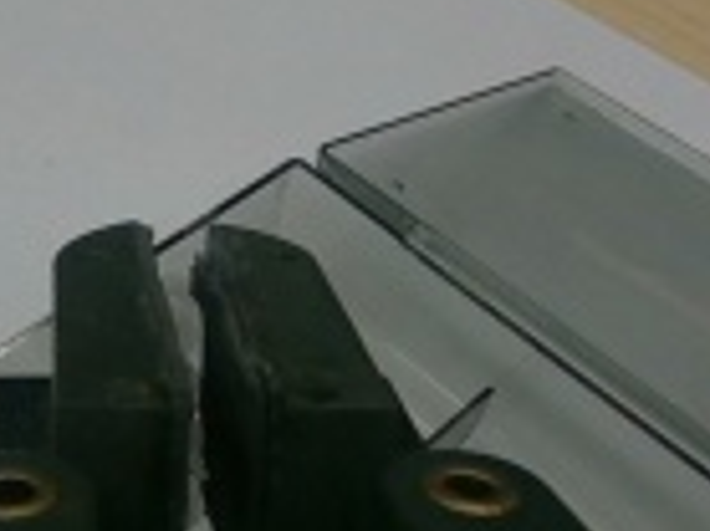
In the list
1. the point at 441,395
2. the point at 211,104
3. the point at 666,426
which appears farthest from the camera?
the point at 211,104

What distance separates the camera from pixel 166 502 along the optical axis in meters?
0.08

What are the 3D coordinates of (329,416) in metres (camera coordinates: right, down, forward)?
(-0.002, 0.010, 0.078)

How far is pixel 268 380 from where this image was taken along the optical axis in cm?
8.1

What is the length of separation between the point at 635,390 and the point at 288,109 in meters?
0.14

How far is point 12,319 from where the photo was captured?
10.21 inches

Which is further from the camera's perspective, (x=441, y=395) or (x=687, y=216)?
(x=687, y=216)

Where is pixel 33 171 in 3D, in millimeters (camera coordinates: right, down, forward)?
(-87, -26, 293)

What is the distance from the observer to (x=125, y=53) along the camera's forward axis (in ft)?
1.09

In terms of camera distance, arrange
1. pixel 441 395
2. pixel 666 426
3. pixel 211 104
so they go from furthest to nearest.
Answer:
pixel 211 104
pixel 441 395
pixel 666 426

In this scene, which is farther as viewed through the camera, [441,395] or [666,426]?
[441,395]

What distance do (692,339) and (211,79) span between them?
0.14m

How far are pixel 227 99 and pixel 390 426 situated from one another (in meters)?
0.26

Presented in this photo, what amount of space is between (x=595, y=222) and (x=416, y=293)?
0.08m

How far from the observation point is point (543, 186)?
1.044 feet

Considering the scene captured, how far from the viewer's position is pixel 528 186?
0.32 m

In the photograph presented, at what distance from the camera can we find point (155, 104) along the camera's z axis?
0.32m

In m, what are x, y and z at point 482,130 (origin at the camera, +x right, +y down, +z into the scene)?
(0.032, -0.037, 0.319)

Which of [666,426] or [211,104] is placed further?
[211,104]

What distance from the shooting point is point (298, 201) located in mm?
253

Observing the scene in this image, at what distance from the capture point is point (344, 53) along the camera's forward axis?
348 millimetres

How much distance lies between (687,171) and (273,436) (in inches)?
10.96

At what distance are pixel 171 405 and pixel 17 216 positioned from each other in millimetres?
217
